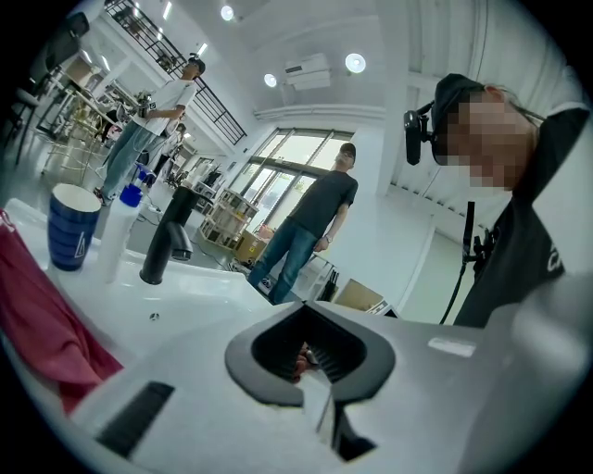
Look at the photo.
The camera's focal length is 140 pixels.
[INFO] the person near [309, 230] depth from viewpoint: 105.0 cm.
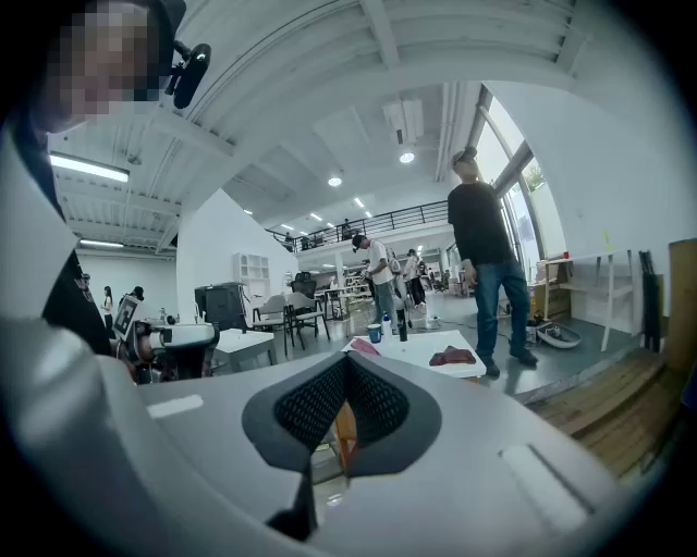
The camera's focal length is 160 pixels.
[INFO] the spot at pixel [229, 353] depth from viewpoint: 85.6 cm.
